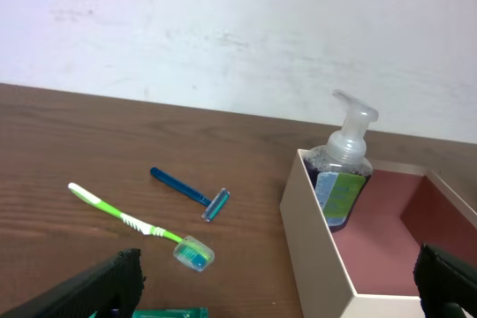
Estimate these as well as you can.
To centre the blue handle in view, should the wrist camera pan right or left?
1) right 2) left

2

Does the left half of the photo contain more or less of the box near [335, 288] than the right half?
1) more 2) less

2

